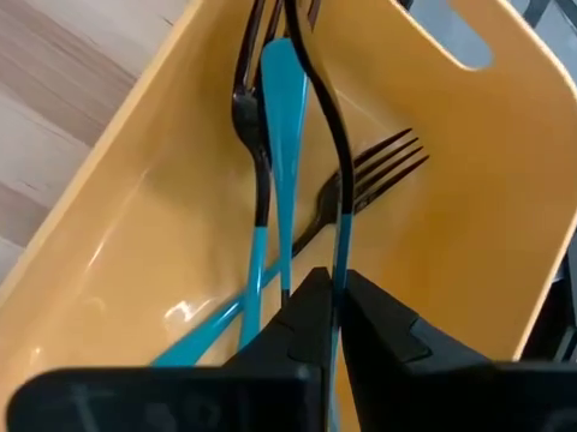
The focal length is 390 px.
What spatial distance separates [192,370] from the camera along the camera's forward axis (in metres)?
0.04

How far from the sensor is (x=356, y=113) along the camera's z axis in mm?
181

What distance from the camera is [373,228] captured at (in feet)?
0.62

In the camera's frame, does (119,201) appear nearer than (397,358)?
No

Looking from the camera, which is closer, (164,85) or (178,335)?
(164,85)

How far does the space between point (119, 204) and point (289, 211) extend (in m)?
0.07

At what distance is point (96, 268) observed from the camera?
15.2 centimetres

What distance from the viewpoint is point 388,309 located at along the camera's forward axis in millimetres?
78

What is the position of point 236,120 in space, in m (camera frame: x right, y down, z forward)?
(-0.020, -0.037, 0.151)

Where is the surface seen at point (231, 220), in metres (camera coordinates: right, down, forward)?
(-0.024, 0.002, 0.169)

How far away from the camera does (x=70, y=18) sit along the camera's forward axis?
149mm

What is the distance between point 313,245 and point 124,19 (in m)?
0.12

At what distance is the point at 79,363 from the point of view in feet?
0.50

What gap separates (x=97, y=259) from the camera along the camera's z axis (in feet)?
0.50

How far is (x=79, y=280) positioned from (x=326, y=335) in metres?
0.12

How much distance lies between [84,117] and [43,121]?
1.4 centimetres

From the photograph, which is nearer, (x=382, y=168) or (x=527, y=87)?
(x=527, y=87)

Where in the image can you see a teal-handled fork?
(340, 228)

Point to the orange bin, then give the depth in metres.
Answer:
[126, 192], 0.153 metres
